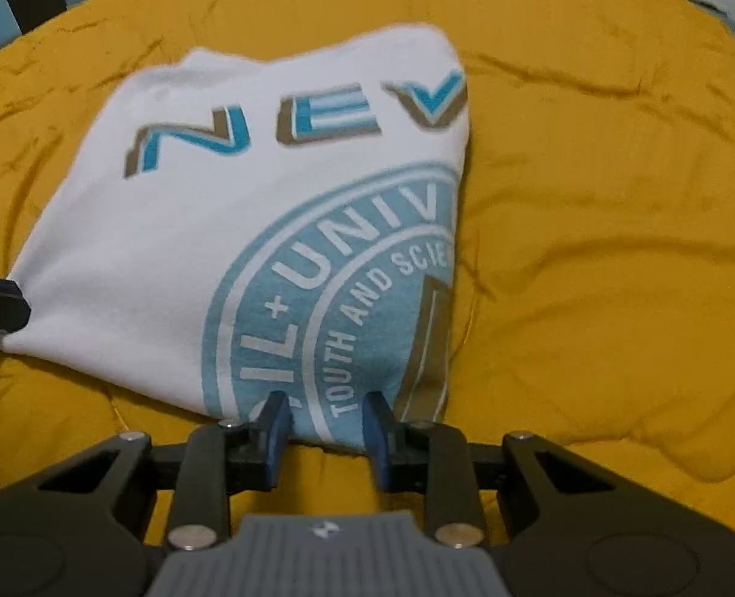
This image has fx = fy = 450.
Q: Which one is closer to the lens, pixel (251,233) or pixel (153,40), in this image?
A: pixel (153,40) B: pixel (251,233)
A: B
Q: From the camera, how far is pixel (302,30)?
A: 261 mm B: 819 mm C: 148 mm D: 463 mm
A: D
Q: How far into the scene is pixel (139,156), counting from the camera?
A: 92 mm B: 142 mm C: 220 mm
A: C
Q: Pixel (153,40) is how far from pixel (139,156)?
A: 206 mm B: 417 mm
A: B
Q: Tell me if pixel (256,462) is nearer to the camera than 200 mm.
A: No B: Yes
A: B
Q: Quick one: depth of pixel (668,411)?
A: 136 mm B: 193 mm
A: A
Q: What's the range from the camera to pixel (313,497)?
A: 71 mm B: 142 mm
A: B
